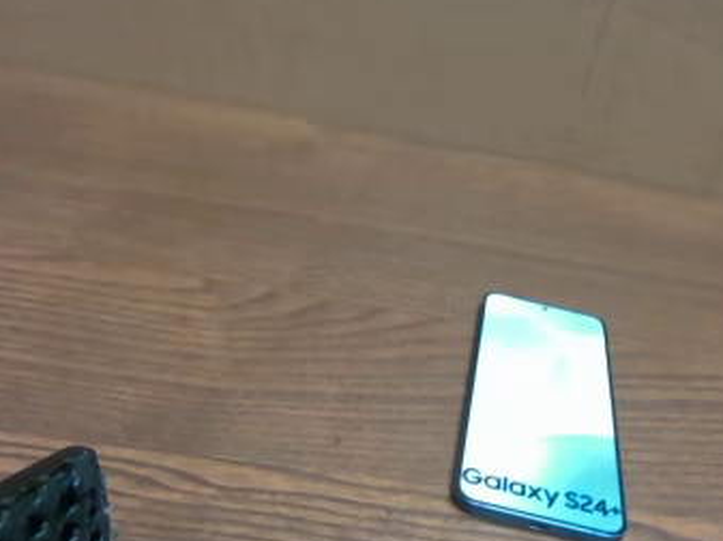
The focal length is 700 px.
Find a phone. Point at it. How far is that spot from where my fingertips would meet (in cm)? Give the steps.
Where the fingertips would meet: pixel (438, 484), depth ≈ 9.5 cm
Phone: pixel (546, 417), depth ≈ 33.2 cm
Forward = object depth − fingertip depth = 33.2 − 9.5 = 23.7 cm
Right of the fingertips ≈ 4.9 cm
Down from the fingertips ≈ 5.2 cm
Total distance = √(forward² + right² + down²) = √(23.7² + 4.9² + 5.2²) = 24.8 cm
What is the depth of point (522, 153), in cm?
60.9
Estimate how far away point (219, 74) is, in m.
0.56
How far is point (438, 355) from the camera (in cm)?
37.8
